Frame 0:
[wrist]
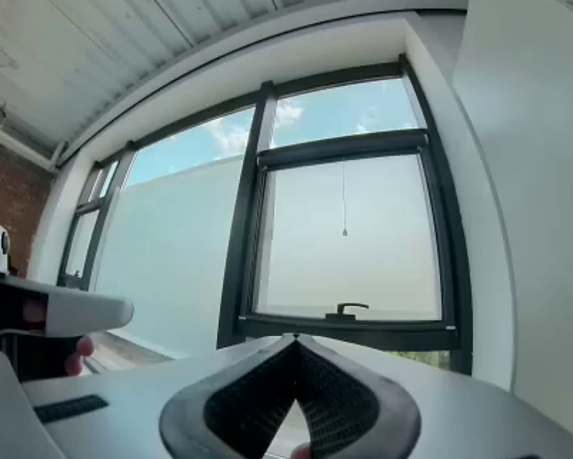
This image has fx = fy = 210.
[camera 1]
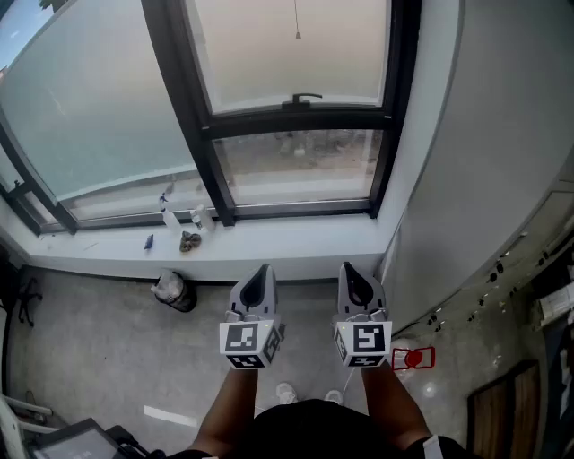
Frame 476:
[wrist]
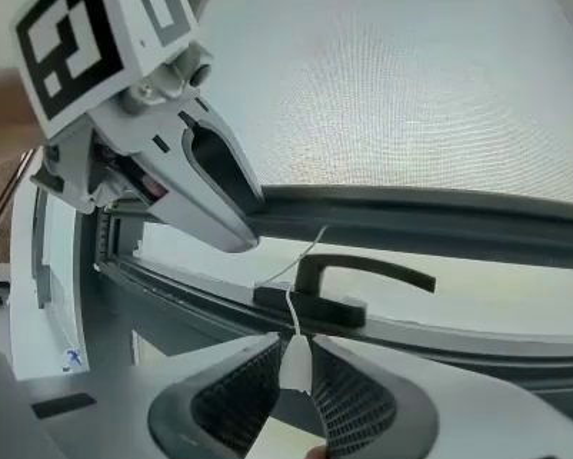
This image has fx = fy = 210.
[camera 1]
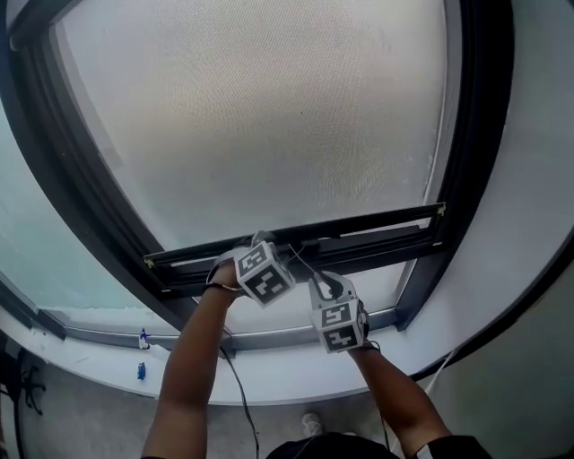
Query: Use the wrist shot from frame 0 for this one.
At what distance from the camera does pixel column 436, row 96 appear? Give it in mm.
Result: About 729 mm.
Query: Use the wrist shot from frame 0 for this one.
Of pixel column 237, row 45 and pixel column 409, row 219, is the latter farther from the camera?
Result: Nope.
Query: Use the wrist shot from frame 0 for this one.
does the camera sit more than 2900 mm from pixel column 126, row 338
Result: Nope.
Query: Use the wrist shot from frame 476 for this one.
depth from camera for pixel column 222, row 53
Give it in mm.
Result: The depth is 341 mm.
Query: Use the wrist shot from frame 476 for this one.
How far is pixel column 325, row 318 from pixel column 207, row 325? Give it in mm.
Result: It comes to 116 mm.
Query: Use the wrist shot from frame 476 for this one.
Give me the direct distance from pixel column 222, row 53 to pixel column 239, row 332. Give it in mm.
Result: My estimate is 467 mm.
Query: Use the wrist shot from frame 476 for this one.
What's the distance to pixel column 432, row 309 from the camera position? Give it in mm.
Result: 169 mm or so.
